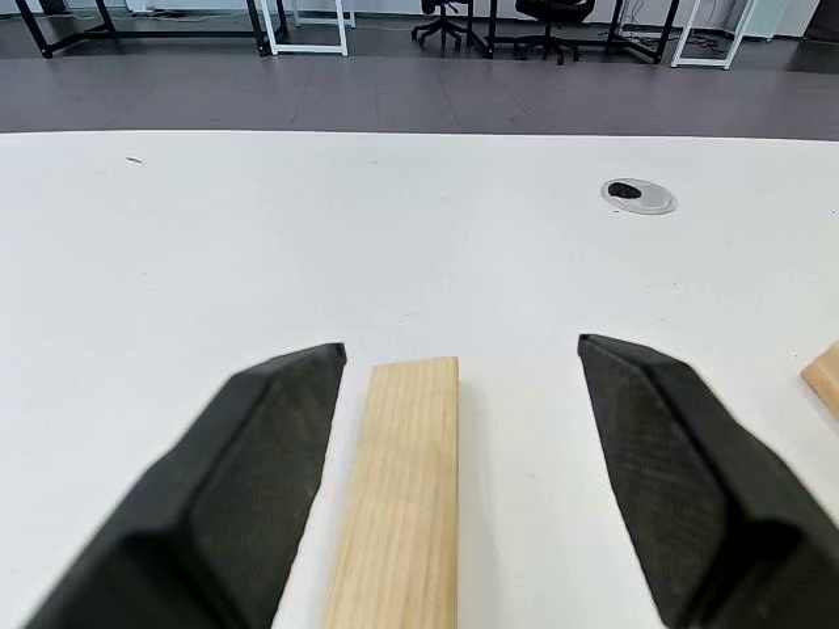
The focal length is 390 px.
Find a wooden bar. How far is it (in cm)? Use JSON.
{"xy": [395, 582], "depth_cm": 11.7}
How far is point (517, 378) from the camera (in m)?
0.20
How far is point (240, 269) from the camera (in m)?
0.26
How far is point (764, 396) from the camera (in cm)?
20.4
